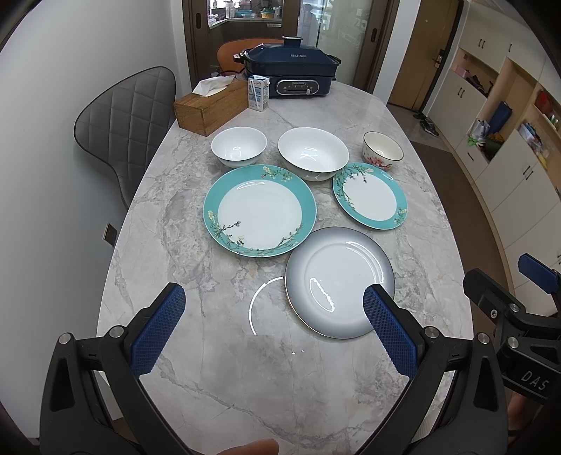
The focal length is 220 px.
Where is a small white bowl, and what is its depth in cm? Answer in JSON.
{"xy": [238, 146], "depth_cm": 53.5}
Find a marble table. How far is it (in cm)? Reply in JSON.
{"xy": [195, 349], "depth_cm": 32.5}
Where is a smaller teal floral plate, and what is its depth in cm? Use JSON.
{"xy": [369, 196], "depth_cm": 51.4}
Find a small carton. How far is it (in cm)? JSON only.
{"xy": [258, 93], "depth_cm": 60.5}
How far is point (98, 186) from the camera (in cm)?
71.8
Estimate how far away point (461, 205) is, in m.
1.626
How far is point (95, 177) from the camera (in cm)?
69.0
